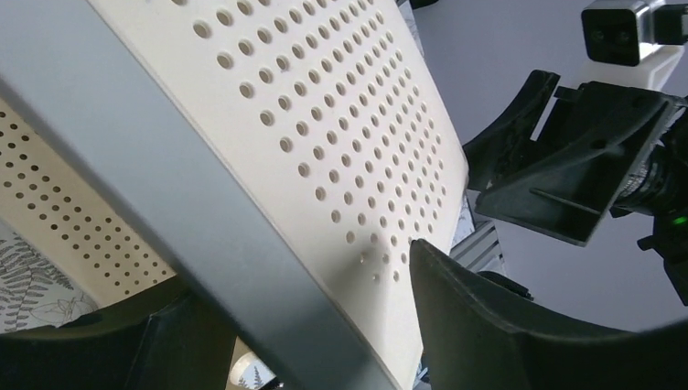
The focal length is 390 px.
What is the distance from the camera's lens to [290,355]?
102 mm

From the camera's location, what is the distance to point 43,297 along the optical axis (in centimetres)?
28.1

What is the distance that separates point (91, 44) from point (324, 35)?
9.7cm

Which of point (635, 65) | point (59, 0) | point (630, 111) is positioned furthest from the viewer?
point (635, 65)

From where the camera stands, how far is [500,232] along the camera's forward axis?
81.0cm

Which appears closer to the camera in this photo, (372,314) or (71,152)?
(71,152)

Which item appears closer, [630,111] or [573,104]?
[630,111]

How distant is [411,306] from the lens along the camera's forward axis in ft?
0.522

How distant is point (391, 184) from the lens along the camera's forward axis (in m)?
0.165

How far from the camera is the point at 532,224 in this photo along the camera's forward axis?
0.825 ft

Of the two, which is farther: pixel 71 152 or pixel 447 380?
pixel 447 380

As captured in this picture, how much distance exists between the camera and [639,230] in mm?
651

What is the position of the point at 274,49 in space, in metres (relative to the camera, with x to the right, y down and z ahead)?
(-0.022, -0.046, 0.125)

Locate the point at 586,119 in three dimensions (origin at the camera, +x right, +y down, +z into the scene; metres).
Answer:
(0.165, -0.051, 0.267)

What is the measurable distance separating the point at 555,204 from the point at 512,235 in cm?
58.6

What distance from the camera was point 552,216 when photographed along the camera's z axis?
10.03 inches

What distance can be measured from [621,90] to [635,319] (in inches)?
24.29

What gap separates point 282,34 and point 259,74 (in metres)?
0.020

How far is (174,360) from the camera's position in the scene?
79 millimetres

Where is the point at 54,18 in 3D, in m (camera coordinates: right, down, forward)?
(-0.052, -0.032, 0.069)

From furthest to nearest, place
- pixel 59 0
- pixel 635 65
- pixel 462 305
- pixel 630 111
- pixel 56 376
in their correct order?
1. pixel 635 65
2. pixel 630 111
3. pixel 462 305
4. pixel 59 0
5. pixel 56 376

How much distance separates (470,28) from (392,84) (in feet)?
2.121

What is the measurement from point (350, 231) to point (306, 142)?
3.4 cm
